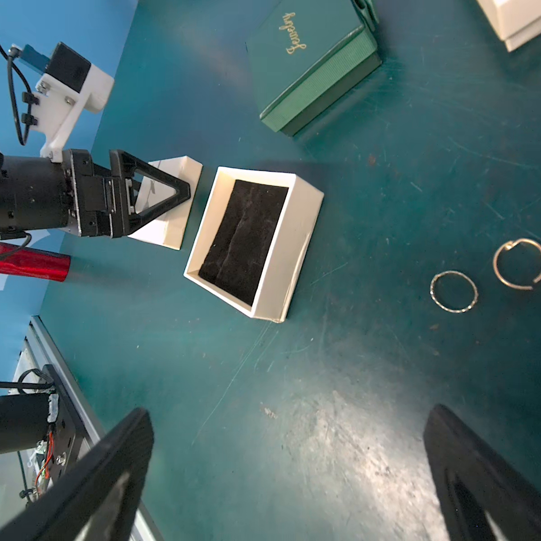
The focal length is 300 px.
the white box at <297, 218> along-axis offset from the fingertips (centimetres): 12
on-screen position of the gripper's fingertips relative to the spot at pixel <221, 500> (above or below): above
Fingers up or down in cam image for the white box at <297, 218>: up
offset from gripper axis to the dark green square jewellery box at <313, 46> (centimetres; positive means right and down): [+1, -12]
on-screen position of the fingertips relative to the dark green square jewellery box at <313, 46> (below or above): below
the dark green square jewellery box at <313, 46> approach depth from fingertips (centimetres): 17
